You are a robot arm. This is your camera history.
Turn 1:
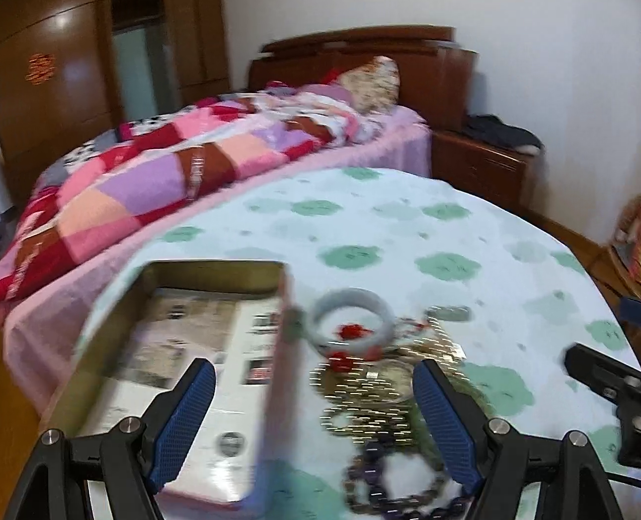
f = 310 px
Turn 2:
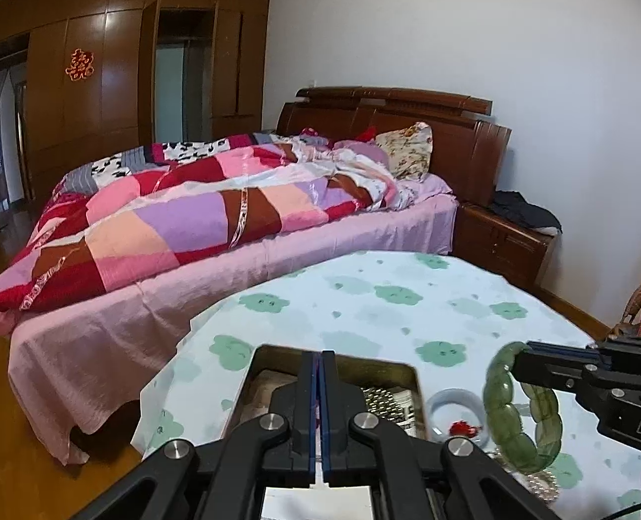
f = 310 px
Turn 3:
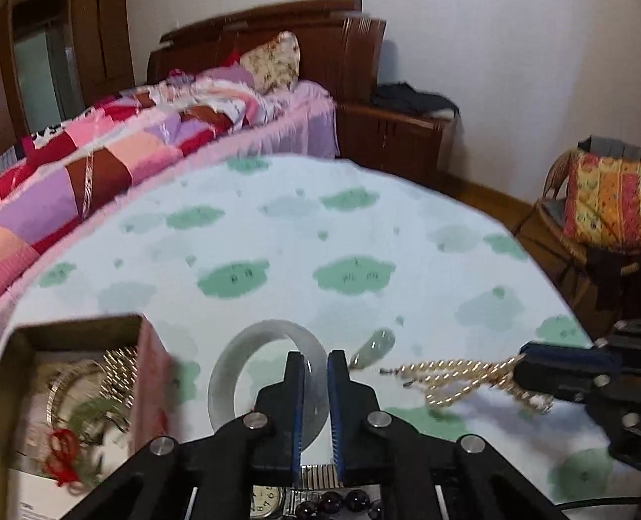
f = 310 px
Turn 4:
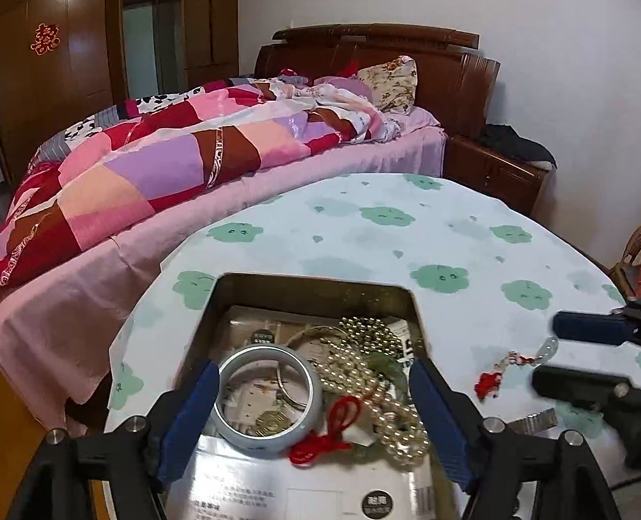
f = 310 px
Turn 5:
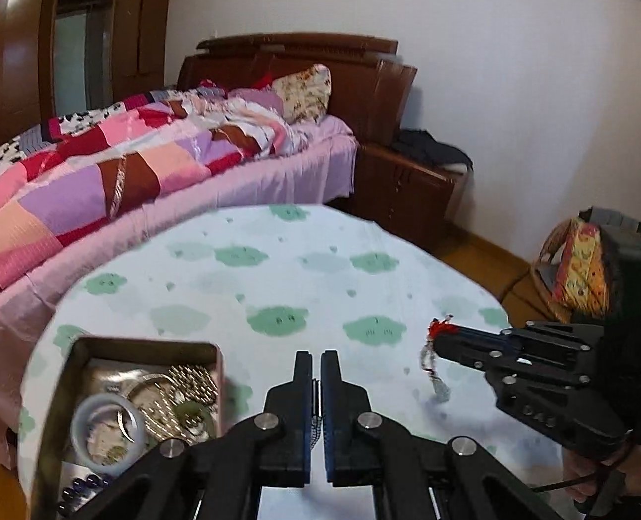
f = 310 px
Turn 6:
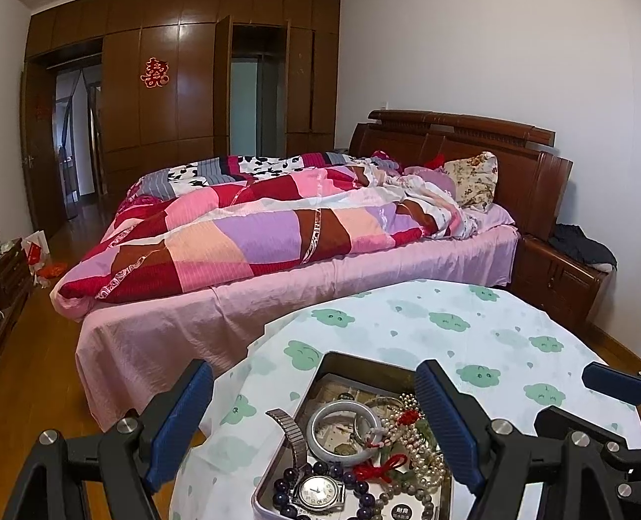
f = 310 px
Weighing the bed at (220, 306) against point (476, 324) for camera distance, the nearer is point (476, 324).
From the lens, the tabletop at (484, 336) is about 0.43 m away.
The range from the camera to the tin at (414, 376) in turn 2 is 0.25 m.
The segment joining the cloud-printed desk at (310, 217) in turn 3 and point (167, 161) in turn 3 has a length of 0.73 m.
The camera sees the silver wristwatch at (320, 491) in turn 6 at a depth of 0.21 m.
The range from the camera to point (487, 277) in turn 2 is 0.49 m.
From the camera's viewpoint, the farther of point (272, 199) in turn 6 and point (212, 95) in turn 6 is point (212, 95) in turn 6.
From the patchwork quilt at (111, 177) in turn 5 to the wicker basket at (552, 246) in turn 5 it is 1.50 m.
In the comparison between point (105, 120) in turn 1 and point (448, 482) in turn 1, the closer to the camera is point (448, 482) in turn 1.
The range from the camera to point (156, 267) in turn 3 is 0.28 m.
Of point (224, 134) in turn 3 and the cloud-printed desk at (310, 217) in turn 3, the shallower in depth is the cloud-printed desk at (310, 217) in turn 3.
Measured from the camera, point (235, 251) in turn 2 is 0.85 m away.
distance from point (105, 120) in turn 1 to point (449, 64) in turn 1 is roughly 3.02 m
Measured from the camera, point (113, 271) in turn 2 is 0.62 m away.
